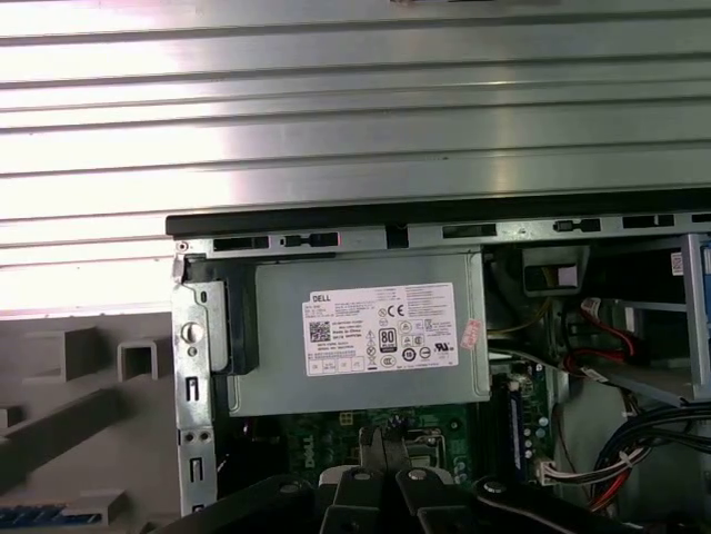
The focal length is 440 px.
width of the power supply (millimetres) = 106
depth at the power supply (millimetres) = 223
